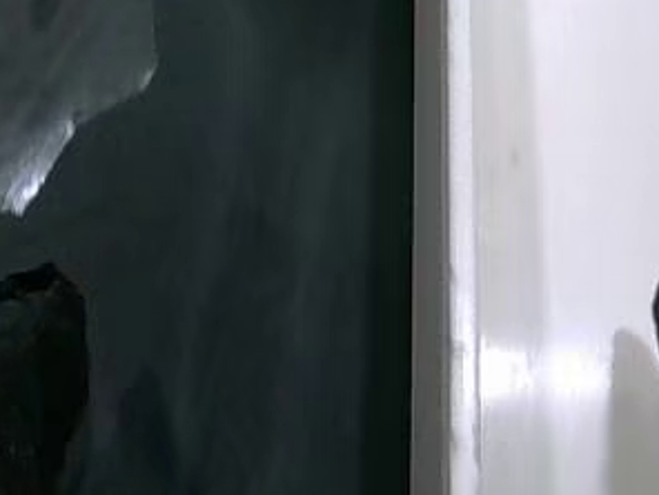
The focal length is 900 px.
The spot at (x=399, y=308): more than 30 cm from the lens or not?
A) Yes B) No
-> B)
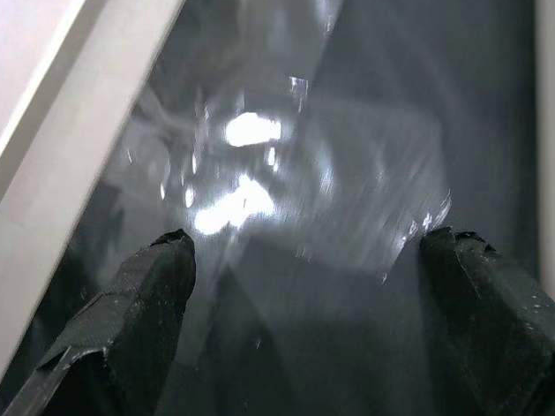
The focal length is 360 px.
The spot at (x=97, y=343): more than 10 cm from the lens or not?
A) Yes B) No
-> B)
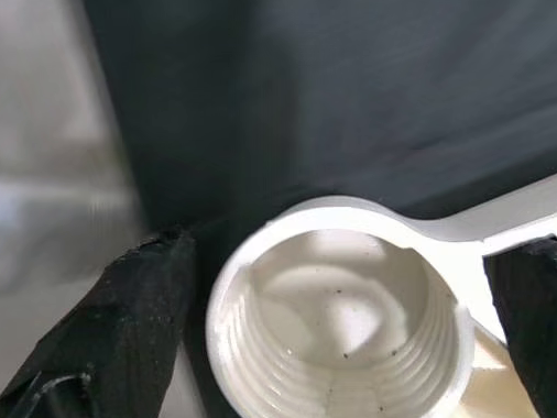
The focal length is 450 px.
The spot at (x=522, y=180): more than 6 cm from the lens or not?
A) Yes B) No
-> A)
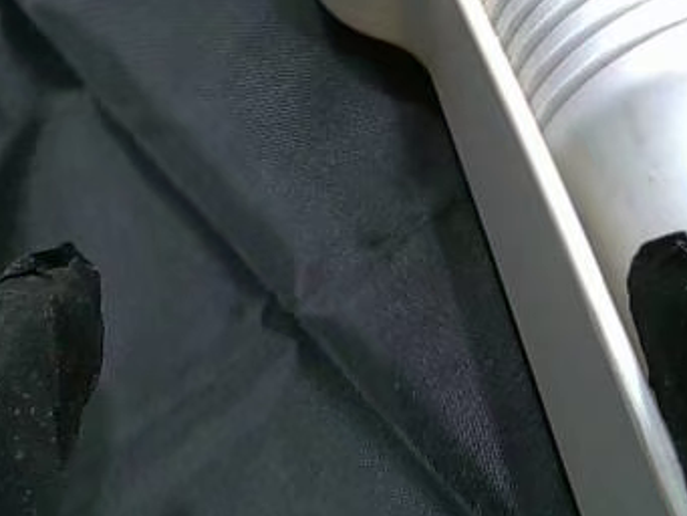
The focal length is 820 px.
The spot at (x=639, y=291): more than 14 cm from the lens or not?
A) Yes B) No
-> B)
